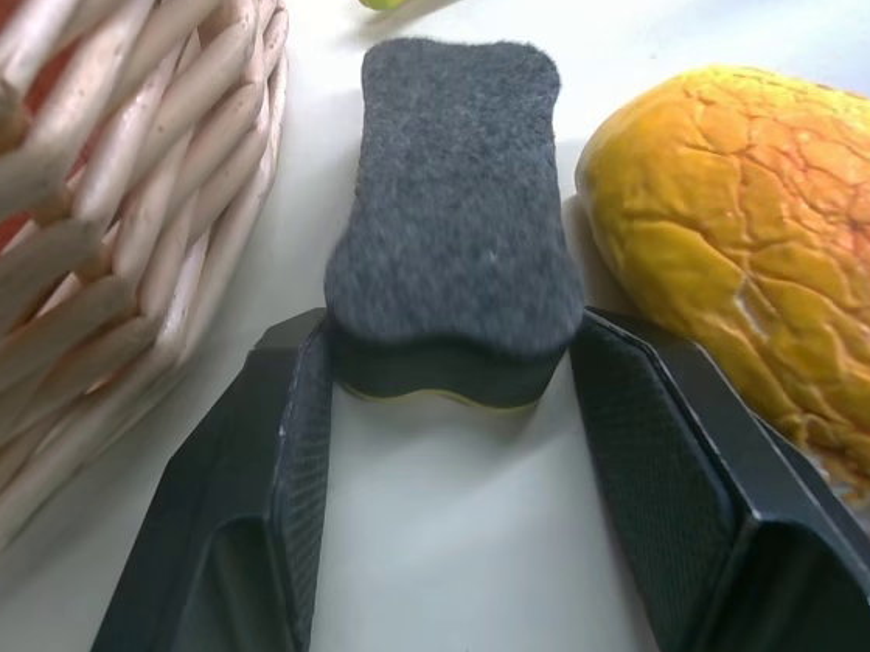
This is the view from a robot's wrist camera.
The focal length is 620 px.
(1) Give your best guess for how wide the small black block at (x=455, y=222) is. Answer in cm. Answer in a sentence.
Solution: My estimate is 3.2 centimetres.
(2) Please tell me the depth of the small black block at (x=455, y=222) as seen from the camera. Answer in cm. Answer in a sentence.
Solution: It's roughly 9.2 centimetres from the lens.
